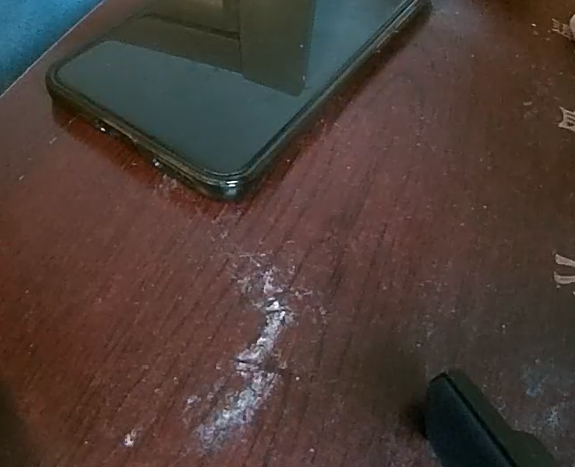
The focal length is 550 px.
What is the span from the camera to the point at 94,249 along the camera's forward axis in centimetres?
15.1

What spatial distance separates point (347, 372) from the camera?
0.141 metres

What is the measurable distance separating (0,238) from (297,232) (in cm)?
9.0

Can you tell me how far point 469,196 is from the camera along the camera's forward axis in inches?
7.15

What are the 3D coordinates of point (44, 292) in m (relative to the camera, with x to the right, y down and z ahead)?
(-0.067, 0.017, 0.141)

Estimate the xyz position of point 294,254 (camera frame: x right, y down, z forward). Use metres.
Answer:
(0.002, 0.006, 0.159)

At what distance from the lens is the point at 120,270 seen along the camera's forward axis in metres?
0.149

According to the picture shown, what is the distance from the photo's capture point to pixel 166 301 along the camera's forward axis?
146mm

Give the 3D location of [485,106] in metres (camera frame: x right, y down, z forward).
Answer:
(0.083, -0.051, 0.211)

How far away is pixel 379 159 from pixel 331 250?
0.139ft

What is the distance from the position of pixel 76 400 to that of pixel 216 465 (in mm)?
39

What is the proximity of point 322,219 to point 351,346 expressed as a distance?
41mm

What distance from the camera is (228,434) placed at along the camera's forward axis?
0.419ft

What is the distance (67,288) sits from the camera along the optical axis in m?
0.143

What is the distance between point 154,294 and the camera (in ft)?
0.480

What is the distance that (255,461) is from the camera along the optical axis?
4.93 inches
